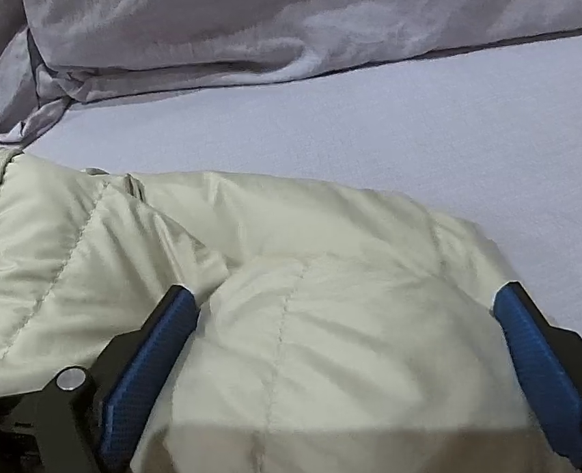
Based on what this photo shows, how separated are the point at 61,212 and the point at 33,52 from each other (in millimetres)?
269

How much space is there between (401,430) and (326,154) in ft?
0.528

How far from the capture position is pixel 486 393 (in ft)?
0.253

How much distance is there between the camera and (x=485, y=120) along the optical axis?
0.198 m

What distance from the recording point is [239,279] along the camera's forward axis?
116 mm

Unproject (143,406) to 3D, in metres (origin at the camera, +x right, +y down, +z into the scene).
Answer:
(-0.032, 0.037, 0.081)

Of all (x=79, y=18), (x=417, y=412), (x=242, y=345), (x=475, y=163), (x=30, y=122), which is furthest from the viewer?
(x=30, y=122)

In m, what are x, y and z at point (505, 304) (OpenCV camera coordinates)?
(0.053, 0.019, 0.095)

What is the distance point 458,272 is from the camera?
112 millimetres

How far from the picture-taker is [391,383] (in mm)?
78

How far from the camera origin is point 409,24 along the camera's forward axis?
0.218 m

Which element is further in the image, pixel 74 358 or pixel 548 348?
pixel 74 358

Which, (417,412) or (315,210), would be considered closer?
(417,412)

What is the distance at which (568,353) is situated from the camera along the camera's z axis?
7.1cm

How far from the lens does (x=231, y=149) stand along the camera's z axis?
0.763 ft

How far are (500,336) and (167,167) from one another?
20.2 centimetres

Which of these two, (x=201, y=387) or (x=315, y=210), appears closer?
(x=201, y=387)

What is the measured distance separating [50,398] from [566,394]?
0.323 ft

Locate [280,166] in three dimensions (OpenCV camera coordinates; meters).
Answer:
(-0.006, -0.036, 0.216)

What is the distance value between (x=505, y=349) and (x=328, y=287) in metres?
0.046

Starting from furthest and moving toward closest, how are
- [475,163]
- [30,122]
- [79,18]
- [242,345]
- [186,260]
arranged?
[30,122] → [79,18] → [475,163] → [186,260] → [242,345]

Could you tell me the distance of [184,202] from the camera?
134 millimetres
